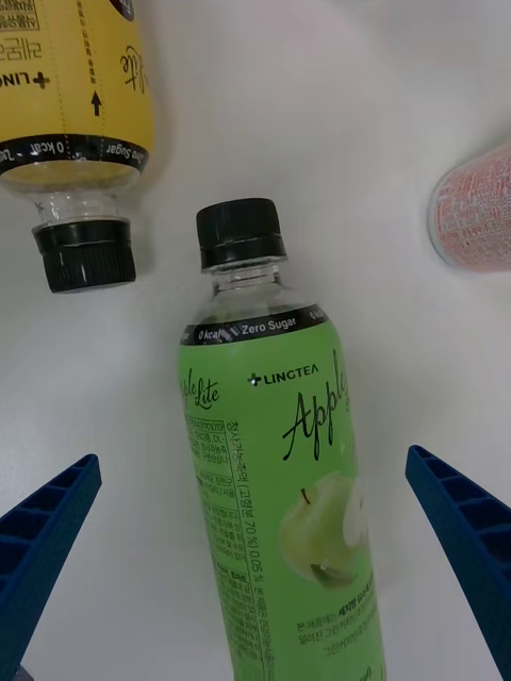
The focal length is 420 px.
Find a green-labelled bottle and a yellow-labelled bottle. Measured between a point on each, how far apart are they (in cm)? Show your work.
Green-labelled bottle: at (277, 468), depth ≈ 13.4 cm
Yellow-labelled bottle: at (80, 96), depth ≈ 11.8 cm
Difference in the image plane ≈ 12.5 cm
Depth difference = 13.4 − 11.8 = 1.6 cm
Distance = √(difference in the image plane² + depth difference²) = √(12.5² + 1.6²) = 12.6 cm
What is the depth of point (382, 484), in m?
0.21
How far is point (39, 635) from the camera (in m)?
0.19
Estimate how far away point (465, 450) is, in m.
0.22
